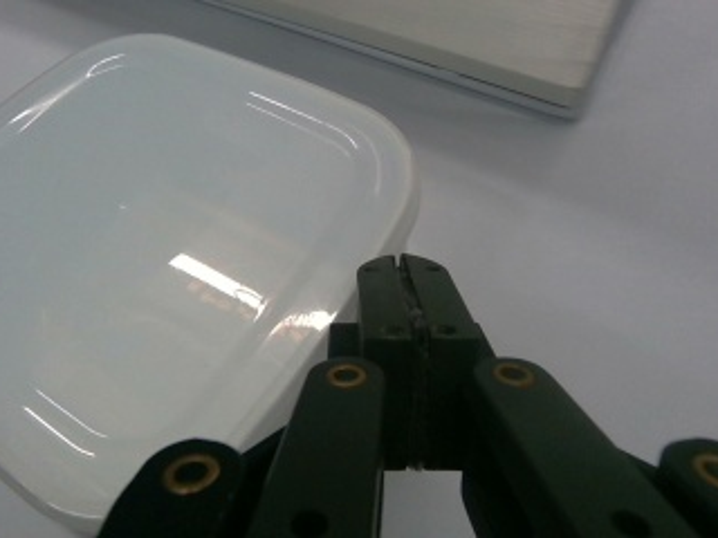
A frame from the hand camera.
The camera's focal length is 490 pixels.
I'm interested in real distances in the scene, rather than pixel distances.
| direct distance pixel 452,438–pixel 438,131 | 15.8 cm |
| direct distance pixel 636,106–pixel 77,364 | 24.1 cm |
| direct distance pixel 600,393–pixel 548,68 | 13.1 cm |
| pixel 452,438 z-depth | 7.9 cm |
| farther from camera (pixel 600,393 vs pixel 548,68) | Pixel 548,68 |
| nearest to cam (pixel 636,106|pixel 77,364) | Pixel 77,364 |
